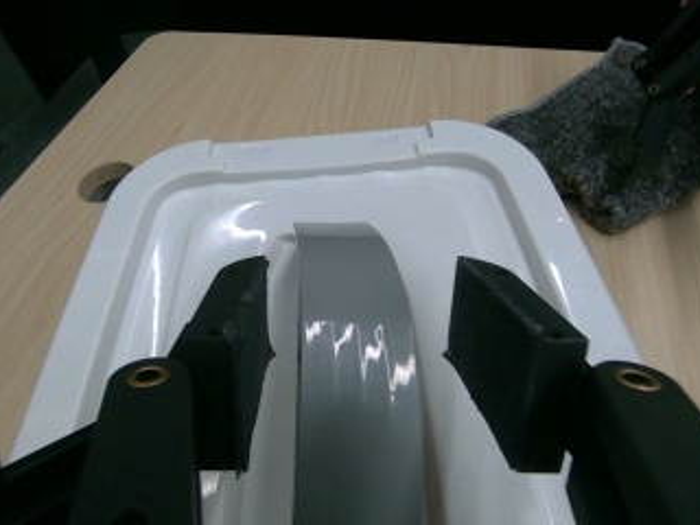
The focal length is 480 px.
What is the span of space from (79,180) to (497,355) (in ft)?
1.320

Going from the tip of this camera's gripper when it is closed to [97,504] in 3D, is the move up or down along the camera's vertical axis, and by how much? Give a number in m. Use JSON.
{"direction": "down", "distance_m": 0.017}

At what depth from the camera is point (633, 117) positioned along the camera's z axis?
0.369m

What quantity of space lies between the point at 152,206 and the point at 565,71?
409 millimetres

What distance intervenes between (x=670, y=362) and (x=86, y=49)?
1.622m

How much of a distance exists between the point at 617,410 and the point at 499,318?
25mm

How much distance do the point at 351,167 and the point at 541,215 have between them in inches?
2.94

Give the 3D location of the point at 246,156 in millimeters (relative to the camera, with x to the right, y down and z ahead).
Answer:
(-44, -45, 199)

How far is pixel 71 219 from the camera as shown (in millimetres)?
357

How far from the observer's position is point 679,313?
0.959 ft

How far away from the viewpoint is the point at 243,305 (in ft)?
0.266

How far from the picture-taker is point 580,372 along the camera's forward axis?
0.240 ft

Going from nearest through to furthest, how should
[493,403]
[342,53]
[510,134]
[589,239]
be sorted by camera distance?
[493,403], [589,239], [510,134], [342,53]

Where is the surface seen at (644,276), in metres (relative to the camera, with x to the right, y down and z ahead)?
(0.184, 0.009, 0.309)

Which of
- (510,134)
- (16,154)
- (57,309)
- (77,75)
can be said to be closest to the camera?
(57,309)

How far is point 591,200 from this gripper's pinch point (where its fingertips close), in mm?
267

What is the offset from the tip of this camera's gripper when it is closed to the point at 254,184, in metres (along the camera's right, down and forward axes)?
(-0.043, -0.039, 0.086)

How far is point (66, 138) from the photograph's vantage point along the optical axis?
0.421m

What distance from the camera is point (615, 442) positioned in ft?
0.196

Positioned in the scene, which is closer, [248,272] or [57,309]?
[248,272]

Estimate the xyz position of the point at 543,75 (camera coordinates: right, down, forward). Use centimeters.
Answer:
(17.7, -17.2, 44.7)

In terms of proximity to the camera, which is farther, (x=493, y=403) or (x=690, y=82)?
(x=690, y=82)

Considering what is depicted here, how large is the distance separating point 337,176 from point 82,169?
0.995ft

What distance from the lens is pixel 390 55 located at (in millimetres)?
479

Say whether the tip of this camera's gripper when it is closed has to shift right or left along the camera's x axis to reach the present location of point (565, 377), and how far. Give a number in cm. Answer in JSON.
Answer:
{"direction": "right", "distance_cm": 3.0}

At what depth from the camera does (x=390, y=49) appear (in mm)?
487

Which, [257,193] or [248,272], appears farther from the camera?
[257,193]
